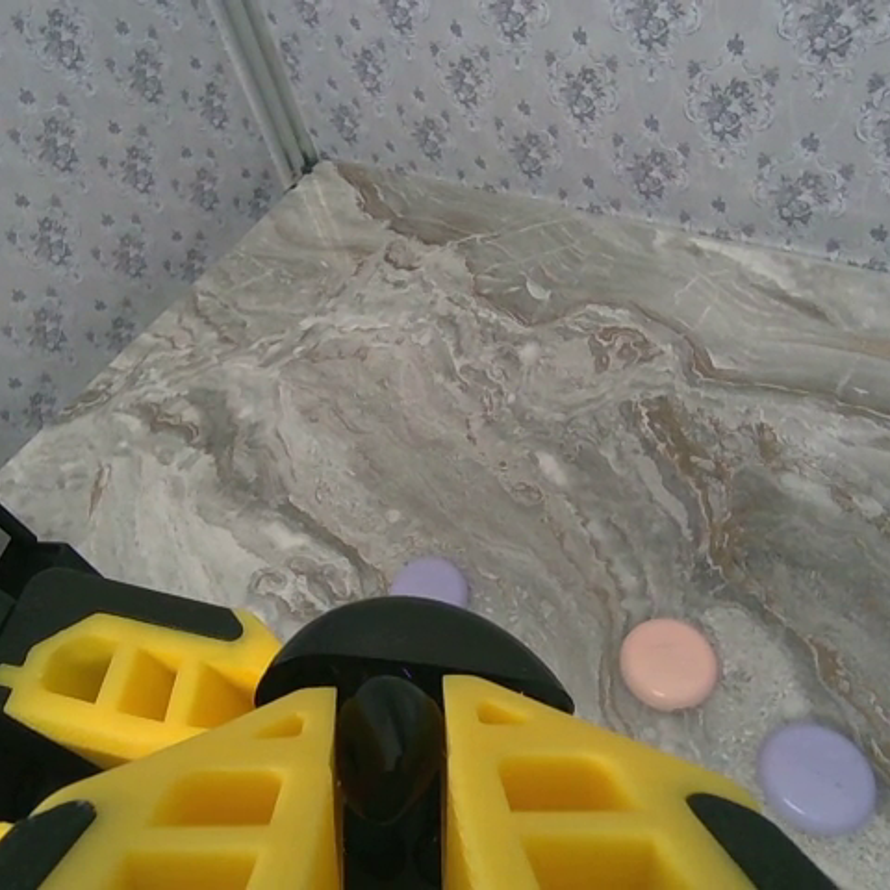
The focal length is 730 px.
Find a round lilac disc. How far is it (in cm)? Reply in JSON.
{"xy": [816, 777], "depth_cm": 33.7}
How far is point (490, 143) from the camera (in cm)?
68.7
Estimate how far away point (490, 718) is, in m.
0.082
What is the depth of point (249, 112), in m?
0.809
